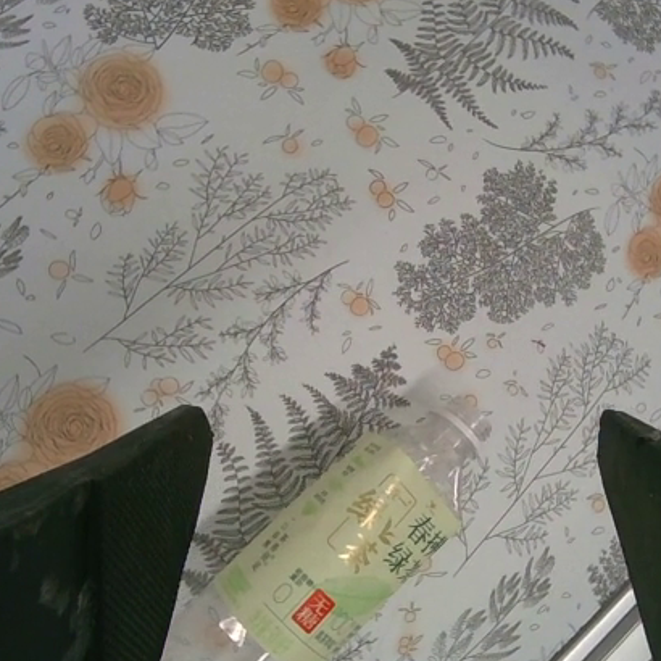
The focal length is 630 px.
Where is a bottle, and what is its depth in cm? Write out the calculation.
Location: (324, 566)
Opposite edges: (269, 525), (365, 621)
Size in the image = sqrt((365 - 269)^2 + (621 - 525)^2) = 136 px
True size ≈ 6.0 cm
Depth = focal length * true size / size in the image = 630 * 6.0 / 136 = 27.8 cm
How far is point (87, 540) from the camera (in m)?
0.091
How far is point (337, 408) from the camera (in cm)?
33.1
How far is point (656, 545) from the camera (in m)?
0.117
